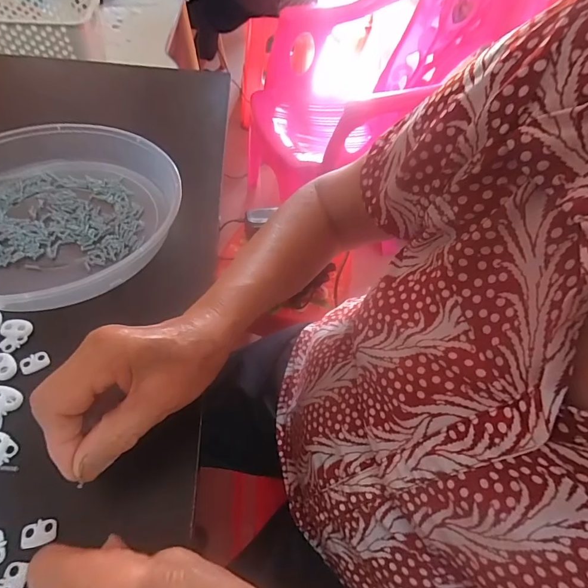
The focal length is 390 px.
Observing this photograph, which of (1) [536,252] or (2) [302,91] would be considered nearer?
(1) [536,252]

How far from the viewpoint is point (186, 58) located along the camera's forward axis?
1416 mm

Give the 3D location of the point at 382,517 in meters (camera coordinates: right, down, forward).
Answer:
(0.065, 0.164, 0.285)

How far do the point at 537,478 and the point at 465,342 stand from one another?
0.250 ft

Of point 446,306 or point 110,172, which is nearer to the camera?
point 446,306

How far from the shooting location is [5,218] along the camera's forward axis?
0.371 meters

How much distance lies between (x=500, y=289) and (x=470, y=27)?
1141 millimetres

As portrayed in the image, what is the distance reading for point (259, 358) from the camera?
49.6 centimetres

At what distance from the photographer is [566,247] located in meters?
0.178

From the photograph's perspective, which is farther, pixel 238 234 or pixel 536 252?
pixel 238 234

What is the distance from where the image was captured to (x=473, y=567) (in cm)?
23.0

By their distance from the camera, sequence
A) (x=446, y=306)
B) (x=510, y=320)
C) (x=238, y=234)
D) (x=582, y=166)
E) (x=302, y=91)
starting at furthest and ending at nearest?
(x=302, y=91)
(x=238, y=234)
(x=446, y=306)
(x=510, y=320)
(x=582, y=166)

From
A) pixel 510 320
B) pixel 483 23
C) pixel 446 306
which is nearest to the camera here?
pixel 510 320

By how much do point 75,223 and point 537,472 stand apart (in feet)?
1.355

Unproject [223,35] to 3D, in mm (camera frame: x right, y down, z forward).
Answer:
(-335, -1219, 1834)

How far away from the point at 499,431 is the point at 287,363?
0.314 m

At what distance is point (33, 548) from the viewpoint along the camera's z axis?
0.222m

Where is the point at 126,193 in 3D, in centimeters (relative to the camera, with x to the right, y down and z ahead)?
(-17.9, -10.7, 41.1)

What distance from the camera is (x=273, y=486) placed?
51.8 cm

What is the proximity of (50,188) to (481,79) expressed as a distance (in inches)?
16.02

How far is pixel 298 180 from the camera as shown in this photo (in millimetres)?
1201

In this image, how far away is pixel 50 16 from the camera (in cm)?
80.8

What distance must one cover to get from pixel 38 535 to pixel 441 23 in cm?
140.2
